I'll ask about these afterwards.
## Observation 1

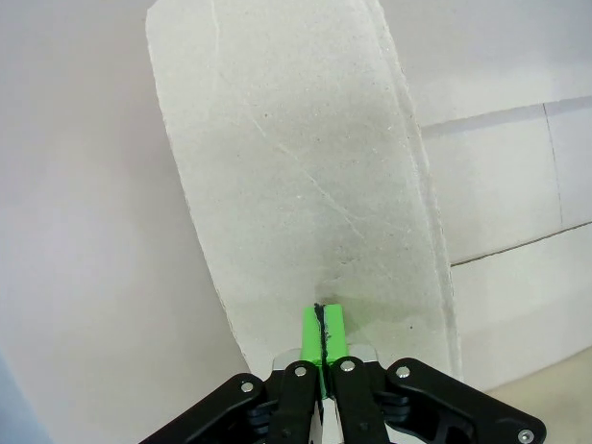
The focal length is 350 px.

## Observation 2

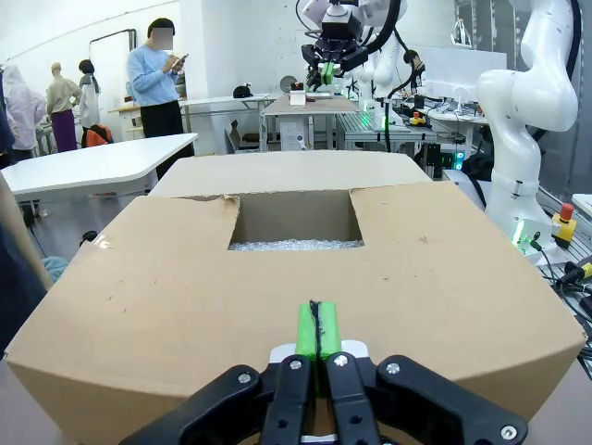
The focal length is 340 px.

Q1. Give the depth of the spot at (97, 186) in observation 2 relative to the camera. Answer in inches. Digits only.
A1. 33.6

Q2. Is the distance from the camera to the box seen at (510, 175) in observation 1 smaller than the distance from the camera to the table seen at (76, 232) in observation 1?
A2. Yep.

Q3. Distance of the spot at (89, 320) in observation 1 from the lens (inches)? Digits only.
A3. 10.4

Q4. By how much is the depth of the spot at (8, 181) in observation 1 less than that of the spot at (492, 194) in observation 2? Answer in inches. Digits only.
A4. 15.8

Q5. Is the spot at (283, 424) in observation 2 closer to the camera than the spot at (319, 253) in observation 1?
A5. Yep.

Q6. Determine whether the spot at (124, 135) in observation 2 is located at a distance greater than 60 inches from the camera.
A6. Yep.

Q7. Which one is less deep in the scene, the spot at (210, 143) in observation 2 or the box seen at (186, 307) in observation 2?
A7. box seen at (186, 307) in observation 2

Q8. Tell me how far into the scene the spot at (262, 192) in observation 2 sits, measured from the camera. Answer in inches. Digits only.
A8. 13.9

